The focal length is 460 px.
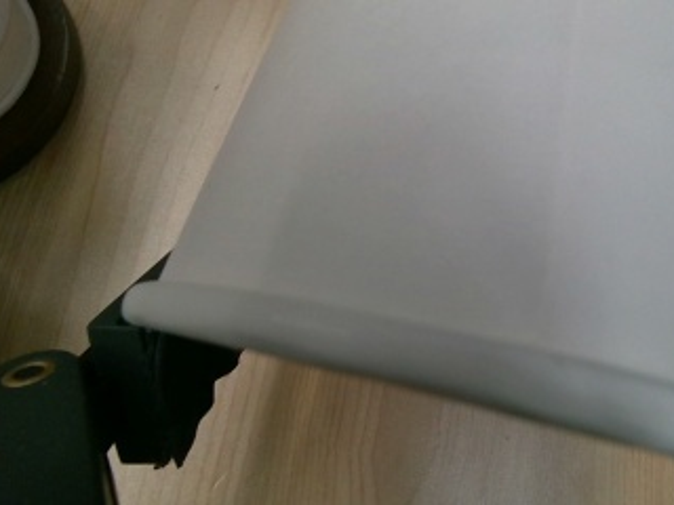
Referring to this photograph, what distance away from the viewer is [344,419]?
15.4 centimetres

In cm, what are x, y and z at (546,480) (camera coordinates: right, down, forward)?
(7.4, 8.1, 15.6)

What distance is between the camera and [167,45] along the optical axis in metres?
0.178

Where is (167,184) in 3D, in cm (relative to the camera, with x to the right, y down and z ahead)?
(-5.9, -2.4, 16.6)

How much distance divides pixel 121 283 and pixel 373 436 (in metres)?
0.099

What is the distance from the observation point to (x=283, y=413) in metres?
0.153

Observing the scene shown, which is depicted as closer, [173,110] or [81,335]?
[81,335]

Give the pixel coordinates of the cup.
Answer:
(496,177)

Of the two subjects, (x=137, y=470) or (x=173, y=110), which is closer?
(x=137, y=470)

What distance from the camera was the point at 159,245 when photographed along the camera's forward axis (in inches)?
6.35

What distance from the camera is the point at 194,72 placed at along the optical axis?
177 millimetres

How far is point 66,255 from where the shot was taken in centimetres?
15.8

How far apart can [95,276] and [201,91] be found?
0.251 ft

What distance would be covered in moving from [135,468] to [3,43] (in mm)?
135

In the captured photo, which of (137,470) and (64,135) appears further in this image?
(64,135)

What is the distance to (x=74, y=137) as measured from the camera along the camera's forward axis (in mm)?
167

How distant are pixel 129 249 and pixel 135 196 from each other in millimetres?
19

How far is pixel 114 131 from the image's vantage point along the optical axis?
6.64 inches
